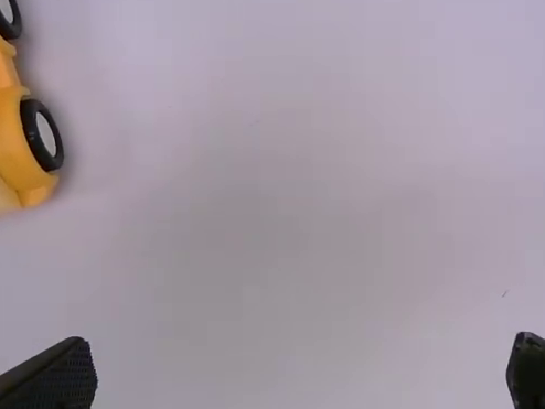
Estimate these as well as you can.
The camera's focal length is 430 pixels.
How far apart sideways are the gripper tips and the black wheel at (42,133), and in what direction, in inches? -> 3.6 left
